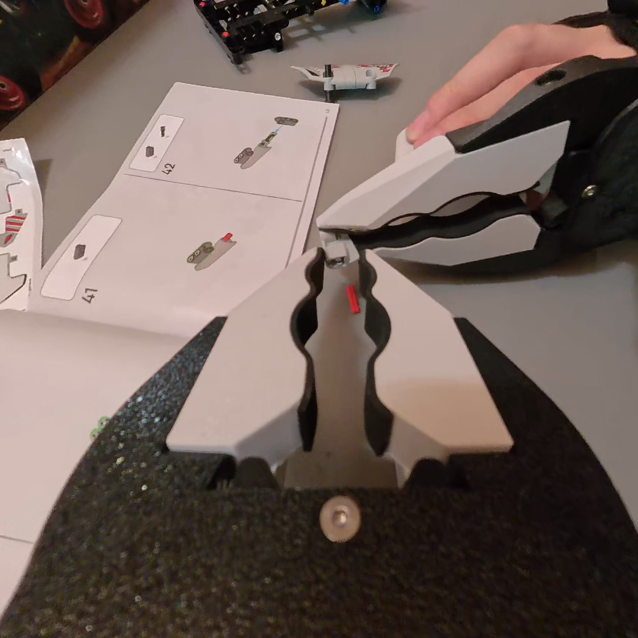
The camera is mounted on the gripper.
1. What's the depth to the point at 243,229 in mm? Don't use digits.
one hundred ninety-seven millimetres
2. Is the point at 564,152 or is the point at 233,47 the farther one from the camera?
the point at 233,47
3. Between the point at 564,152 and the point at 431,218, what's the distance in mm? Don't use digits.
fifty-six millimetres
4. Could you estimate how far the point at 431,218 is from the camera in mm? Don't use digits.
one hundred fifty-two millimetres
5. Is it more than 120 millimetres from the camera to the point at 347,44? Answer yes or no.
yes
